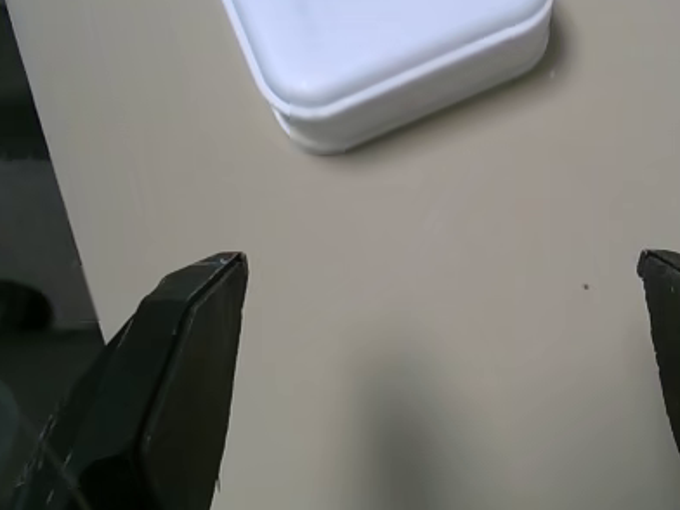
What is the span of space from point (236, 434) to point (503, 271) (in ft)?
0.271

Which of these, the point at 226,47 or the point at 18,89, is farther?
the point at 18,89

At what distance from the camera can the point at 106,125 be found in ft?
0.696

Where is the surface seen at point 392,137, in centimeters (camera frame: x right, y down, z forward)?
(1.6, -3.4, 20.0)

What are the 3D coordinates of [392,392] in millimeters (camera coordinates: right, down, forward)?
(14, 36, 178)

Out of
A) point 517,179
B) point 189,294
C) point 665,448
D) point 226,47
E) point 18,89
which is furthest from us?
point 18,89

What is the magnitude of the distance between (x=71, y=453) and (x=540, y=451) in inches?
4.86

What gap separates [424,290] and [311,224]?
0.037 metres

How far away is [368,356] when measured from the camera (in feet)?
0.597

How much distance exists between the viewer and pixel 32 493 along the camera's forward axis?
75 millimetres

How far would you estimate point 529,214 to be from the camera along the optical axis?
7.33 inches

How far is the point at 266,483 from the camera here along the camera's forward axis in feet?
0.580

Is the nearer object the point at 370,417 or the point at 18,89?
the point at 370,417

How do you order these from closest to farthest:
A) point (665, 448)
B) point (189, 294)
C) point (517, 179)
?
point (189, 294) < point (665, 448) < point (517, 179)

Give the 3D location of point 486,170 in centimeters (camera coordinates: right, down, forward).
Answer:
(4.2, -2.4, 19.2)

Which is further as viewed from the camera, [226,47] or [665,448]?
[226,47]

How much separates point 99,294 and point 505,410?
0.116 meters

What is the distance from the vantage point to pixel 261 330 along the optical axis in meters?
0.188

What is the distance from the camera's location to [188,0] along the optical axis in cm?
22.1

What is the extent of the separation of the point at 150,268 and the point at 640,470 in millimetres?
141

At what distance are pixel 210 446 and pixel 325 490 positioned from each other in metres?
0.078

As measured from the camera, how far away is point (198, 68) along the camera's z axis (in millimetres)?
214

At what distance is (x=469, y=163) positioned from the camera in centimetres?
19.3
